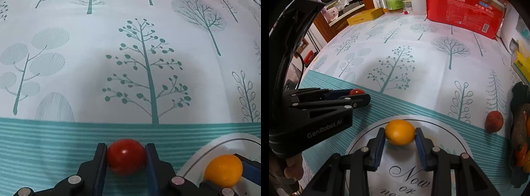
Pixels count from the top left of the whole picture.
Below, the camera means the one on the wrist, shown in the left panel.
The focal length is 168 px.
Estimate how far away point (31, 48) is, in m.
0.152
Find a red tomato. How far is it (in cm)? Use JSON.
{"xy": [126, 159], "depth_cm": 10.4}
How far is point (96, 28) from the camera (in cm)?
16.9
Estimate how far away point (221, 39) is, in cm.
19.1
